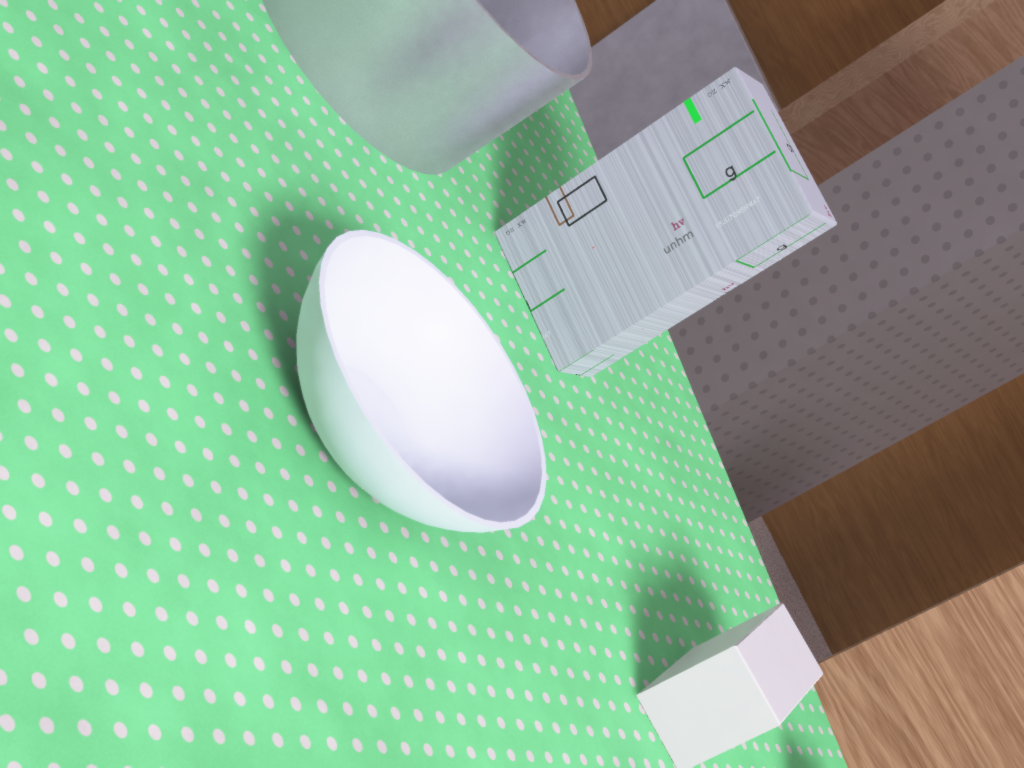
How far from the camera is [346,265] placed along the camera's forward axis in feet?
2.16

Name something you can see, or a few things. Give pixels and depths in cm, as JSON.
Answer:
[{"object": "box", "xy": [663, 225], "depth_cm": 83.2}]

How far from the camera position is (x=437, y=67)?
0.78 metres

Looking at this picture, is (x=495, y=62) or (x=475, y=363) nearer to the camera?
(x=475, y=363)

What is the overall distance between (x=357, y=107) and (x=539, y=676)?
0.30 meters

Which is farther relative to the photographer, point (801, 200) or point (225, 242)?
point (801, 200)

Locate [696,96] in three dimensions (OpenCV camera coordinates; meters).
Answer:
(0.096, -0.150, 0.828)

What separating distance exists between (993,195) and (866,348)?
28.3cm

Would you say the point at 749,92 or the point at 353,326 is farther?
the point at 749,92

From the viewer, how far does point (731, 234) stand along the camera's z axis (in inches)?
31.97

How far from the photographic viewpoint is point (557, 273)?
2.828ft

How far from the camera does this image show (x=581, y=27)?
34.86 inches

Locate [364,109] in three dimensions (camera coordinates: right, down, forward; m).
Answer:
(-0.074, -0.138, 0.798)

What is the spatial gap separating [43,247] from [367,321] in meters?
0.17

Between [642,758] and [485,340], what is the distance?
0.20 meters

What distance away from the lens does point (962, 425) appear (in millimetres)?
3597

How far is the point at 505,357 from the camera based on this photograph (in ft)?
2.31

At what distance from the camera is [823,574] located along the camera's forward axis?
12.284 feet
